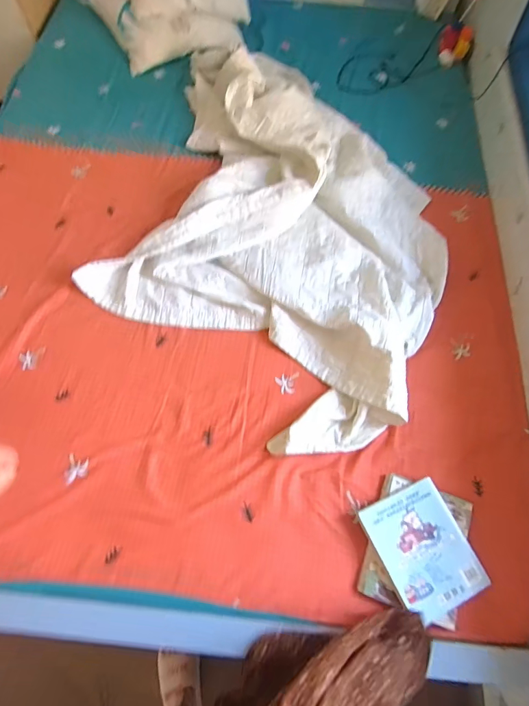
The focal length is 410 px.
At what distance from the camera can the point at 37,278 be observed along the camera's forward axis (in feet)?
3.403

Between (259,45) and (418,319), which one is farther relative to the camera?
(259,45)

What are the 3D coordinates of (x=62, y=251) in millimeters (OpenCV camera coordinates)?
(-527, -266, 1073)

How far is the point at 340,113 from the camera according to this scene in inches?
52.25

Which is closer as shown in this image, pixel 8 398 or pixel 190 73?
pixel 8 398

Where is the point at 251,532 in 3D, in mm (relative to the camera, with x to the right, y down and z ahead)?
(-26, 354, 812)

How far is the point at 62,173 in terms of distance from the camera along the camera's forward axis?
1171mm

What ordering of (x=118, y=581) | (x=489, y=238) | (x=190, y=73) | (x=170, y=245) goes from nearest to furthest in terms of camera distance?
(x=118, y=581)
(x=170, y=245)
(x=489, y=238)
(x=190, y=73)

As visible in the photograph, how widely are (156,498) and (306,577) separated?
33.3 centimetres

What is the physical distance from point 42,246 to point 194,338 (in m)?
0.487

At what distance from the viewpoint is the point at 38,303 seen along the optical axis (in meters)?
1.010

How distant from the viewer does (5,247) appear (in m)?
1.071

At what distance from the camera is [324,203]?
1.131 metres

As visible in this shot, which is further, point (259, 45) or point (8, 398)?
point (259, 45)

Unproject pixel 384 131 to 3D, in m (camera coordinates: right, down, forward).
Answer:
(0.379, -0.702, 1.301)

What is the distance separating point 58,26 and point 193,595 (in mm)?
1842

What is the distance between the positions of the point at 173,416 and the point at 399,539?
1.727ft

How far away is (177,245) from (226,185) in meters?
0.211

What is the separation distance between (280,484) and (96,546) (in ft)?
1.239

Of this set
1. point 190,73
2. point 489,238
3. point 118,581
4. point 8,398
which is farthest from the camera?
point 190,73

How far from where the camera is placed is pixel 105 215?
1.128 metres

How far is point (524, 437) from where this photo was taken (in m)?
0.906

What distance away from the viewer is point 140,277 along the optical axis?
1.028 m
